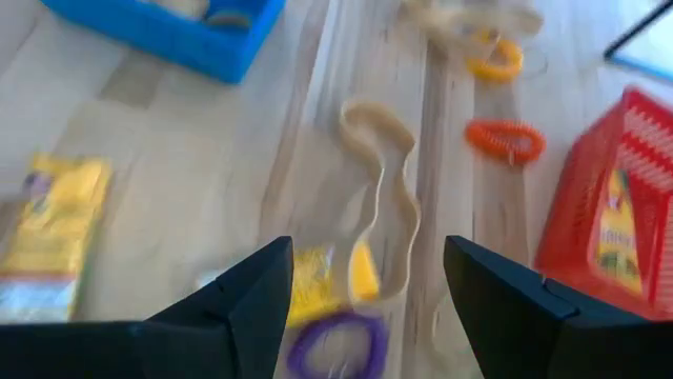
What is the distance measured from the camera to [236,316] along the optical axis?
2.38 inches

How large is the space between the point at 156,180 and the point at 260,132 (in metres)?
0.070

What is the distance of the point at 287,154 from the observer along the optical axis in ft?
0.740

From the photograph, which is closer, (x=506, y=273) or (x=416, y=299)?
(x=506, y=273)

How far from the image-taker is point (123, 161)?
20.0cm

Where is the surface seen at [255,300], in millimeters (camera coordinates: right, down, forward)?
(-18, 23, 69)

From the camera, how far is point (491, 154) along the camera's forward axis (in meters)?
0.263

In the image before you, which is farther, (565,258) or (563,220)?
(563,220)

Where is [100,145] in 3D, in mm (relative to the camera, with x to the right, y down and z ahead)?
(-145, -25, 200)

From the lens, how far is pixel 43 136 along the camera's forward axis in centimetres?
19.4

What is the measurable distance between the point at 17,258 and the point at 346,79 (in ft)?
0.707

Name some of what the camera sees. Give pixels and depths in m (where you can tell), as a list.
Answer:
- crayon pack (327, 278): 0.188 m
- tan band (384, 183)

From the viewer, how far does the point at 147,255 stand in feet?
0.609

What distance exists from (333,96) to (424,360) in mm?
185

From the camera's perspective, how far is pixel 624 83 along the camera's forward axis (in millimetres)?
333

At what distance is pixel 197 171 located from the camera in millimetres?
208

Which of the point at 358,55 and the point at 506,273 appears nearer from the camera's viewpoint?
the point at 506,273

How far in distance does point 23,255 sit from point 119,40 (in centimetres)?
14.6
